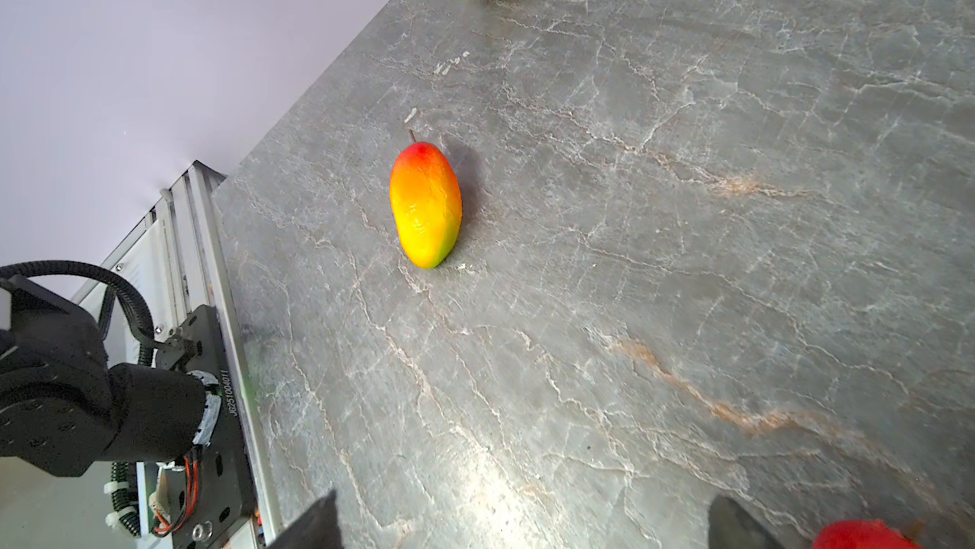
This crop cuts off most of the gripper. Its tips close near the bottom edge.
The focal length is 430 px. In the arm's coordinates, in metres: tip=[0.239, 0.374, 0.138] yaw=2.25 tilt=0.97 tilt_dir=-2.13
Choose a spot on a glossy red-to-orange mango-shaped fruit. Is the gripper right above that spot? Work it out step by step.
Glossy red-to-orange mango-shaped fruit: at (425, 191)
Where the gripper would land: (632, 502)
Offset right in the image: about -0.106 m
Offset up in the image: about 0.169 m
Image right, in the arm's axes = (cos(yaw), sin(yaw)) = (cos(2.25), sin(2.25)) = (-0.628, 0.778)
Image up, in the arm's axes = (-sin(yaw), cos(yaw)) = (-0.778, -0.628)
Move = offset right * image right + offset up * image up = -0.106 * (-0.628, 0.778) + 0.169 * (-0.778, -0.628) = (-0.065, -0.189) m
Target = tip + move = (0.239, 0.374) + (-0.065, -0.189) = (0.174, 0.185) m
Length of the move = sqrt((-0.065)^2 + (-0.189)^2) = 0.200 m
Lined up (within 0.02 m)? 0.200 >= 0.02, so no
